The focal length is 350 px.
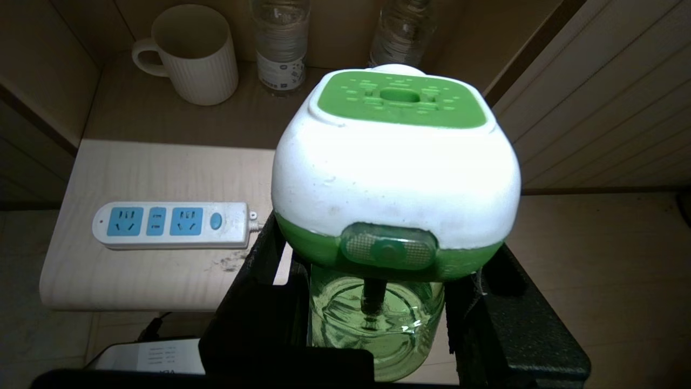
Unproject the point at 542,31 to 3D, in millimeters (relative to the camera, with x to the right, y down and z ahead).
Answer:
(155, -128, 269)

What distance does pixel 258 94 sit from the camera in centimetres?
51.5

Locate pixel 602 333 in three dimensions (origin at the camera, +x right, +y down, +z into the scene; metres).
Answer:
(0.894, 0.481, 1.185)

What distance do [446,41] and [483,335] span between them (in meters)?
0.445

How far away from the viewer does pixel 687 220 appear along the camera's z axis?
136.4 cm

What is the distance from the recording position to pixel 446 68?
0.446 m

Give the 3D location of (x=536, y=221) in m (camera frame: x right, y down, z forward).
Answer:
(0.721, 0.100, 1.299)

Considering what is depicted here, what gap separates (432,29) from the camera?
37.5cm

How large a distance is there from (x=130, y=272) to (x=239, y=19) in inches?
13.41

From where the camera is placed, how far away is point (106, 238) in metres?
0.389

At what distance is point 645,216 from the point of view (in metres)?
1.355

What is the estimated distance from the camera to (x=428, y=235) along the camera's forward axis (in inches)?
2.82

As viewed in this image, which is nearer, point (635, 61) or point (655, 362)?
point (635, 61)

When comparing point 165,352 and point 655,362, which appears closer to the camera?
point 165,352

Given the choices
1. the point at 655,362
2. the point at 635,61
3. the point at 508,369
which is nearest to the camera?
the point at 508,369

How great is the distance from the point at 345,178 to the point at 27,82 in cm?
45.1

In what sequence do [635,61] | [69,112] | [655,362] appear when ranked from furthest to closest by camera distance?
[655,362] → [635,61] → [69,112]

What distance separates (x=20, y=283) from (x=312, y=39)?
119.0 cm

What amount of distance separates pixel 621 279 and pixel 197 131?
1.499 metres

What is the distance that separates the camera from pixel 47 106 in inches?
15.15

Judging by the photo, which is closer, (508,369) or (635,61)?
(508,369)

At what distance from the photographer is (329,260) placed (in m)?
0.079

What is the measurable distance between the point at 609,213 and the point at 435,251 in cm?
163.4
